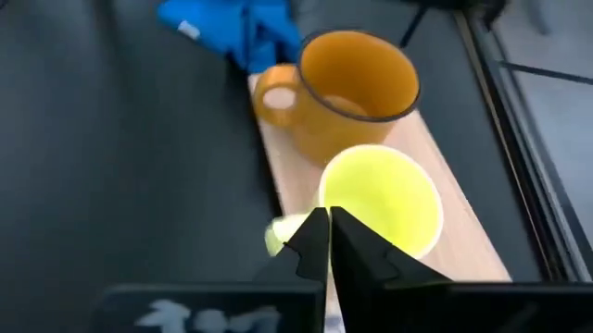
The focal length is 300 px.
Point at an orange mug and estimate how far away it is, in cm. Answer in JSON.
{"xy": [353, 82], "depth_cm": 30.4}
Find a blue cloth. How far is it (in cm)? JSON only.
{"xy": [246, 29], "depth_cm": 42.3}
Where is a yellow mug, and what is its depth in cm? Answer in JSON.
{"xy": [375, 183], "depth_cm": 24.4}
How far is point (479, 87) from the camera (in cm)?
48.4
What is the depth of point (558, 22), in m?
2.32
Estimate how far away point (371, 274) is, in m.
0.06
